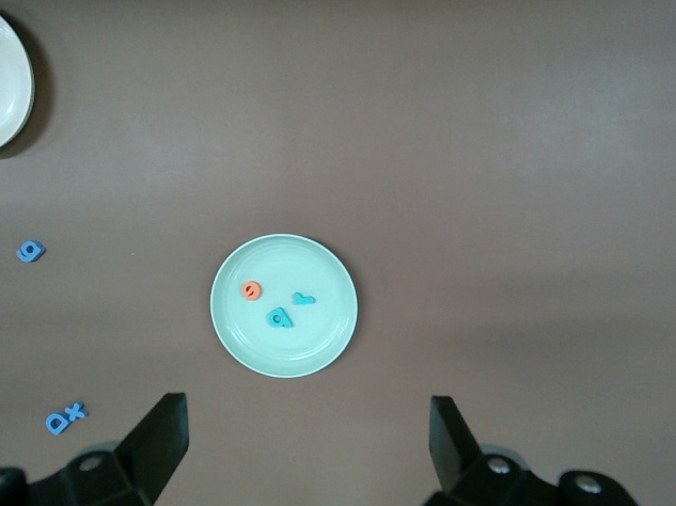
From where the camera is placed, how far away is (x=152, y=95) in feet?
1.815

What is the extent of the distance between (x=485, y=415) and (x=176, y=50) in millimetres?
659

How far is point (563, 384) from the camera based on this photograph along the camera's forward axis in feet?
1.894

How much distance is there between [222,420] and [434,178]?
461 millimetres

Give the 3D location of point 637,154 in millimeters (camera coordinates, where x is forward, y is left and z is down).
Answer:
(534, -391, -129)

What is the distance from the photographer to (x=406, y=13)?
0.525 metres

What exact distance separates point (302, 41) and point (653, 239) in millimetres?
535

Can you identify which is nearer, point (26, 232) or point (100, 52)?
point (100, 52)

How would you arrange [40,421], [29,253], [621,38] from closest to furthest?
[621,38] < [29,253] < [40,421]

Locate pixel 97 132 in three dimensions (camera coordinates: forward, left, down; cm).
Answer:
(56.3, 32.9, -16.4)

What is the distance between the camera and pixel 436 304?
572 millimetres

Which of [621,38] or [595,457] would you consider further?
[595,457]

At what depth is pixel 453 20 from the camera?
20.61 inches

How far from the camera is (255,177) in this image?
1.839 feet

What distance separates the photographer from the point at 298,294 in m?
0.570

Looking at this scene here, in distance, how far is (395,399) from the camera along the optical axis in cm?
59.2

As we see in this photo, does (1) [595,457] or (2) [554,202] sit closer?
(2) [554,202]

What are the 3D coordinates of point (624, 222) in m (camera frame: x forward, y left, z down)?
(0.546, -0.383, -0.041)

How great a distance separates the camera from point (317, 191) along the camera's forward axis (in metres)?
0.559

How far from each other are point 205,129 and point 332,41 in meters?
0.204

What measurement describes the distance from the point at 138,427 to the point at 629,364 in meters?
0.654

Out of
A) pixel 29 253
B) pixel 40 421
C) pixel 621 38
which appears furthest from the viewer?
pixel 40 421

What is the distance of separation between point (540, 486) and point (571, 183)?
0.531m
